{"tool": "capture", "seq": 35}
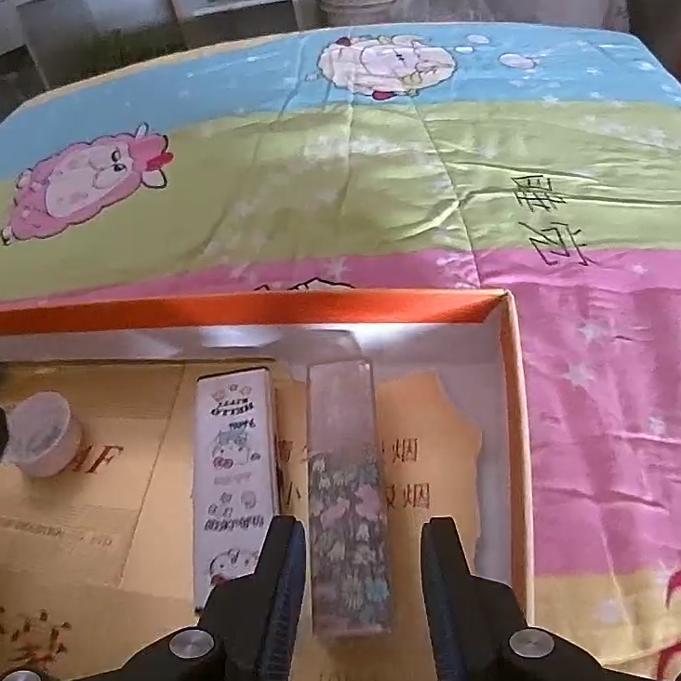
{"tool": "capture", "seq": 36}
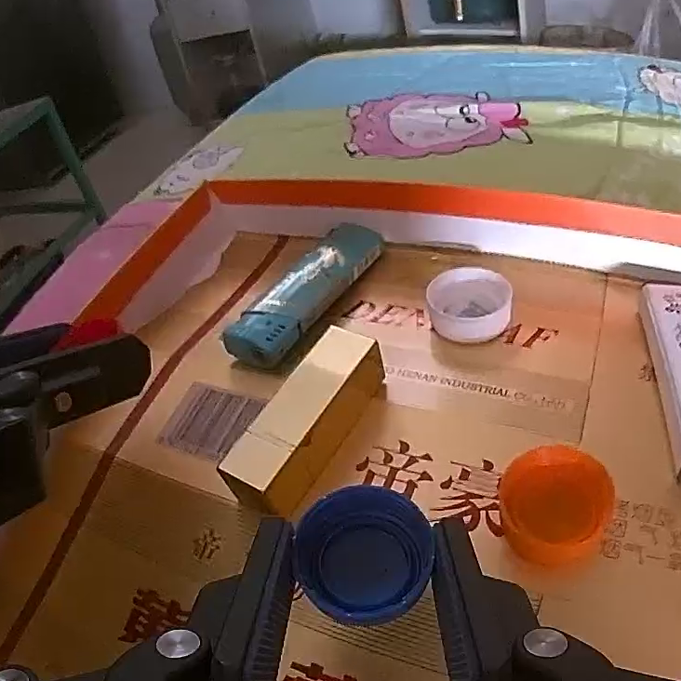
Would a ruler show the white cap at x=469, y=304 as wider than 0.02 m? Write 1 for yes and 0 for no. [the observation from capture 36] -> 1
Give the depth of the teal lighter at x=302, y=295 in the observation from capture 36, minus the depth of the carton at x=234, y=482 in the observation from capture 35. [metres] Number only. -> 0.055
